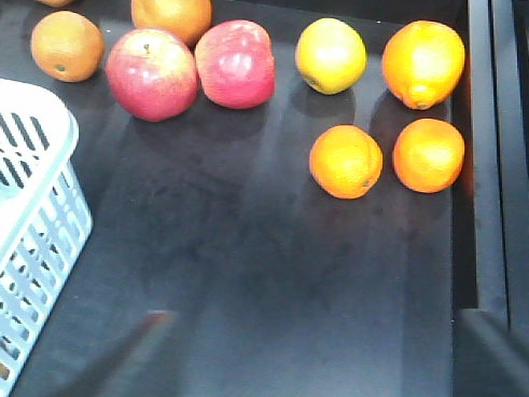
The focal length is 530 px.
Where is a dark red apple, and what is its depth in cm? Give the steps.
Location: (234, 55)
Edges: (227, 22), (244, 108)
Size in pixels = √((244 - 227)² + (108 - 22)²) = 88 px
Actual size ≈ 9.1 cm
Distance from the camera = focal length · actual size / size in pixels = 530 · 9.1 / 88 = 54.8 cm
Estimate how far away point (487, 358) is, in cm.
9.4
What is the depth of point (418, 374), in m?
0.48
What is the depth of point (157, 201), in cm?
55.8
